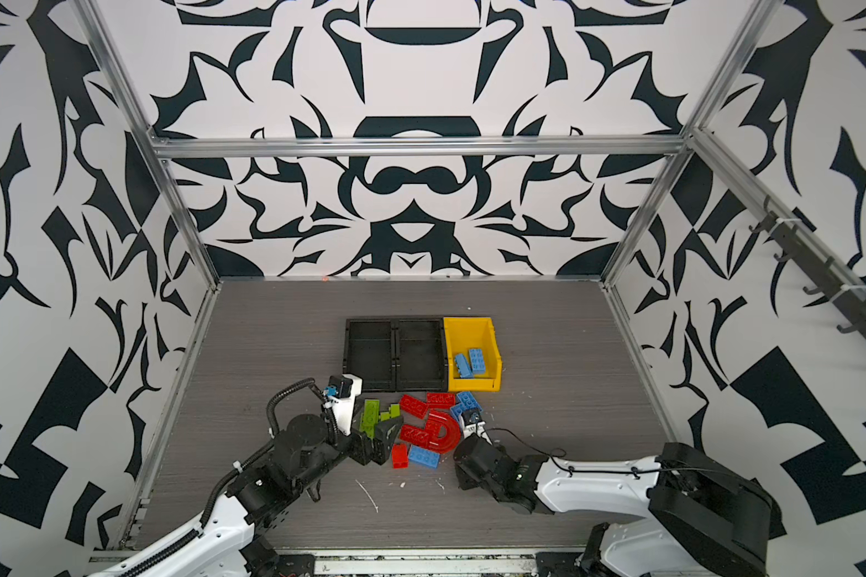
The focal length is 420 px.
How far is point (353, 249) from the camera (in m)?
1.206
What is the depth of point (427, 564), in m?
0.773
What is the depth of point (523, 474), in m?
0.651
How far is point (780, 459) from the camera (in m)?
0.717
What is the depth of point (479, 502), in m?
0.851
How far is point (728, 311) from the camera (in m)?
0.847
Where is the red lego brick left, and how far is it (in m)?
(409, 404), 0.957 m
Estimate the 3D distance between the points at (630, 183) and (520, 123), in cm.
34.7
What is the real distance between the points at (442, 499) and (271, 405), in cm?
48.6
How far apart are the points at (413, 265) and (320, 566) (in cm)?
81.2
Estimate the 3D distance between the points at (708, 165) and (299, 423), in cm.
95.7
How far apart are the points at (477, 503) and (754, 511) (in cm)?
47.5
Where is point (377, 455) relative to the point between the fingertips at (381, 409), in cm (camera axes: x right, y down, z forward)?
-0.4, 5.7, -8.4
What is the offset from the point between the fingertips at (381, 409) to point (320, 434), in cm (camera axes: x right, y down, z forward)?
-7.9, -0.2, -18.2
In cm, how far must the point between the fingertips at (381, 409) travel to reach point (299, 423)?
20.6
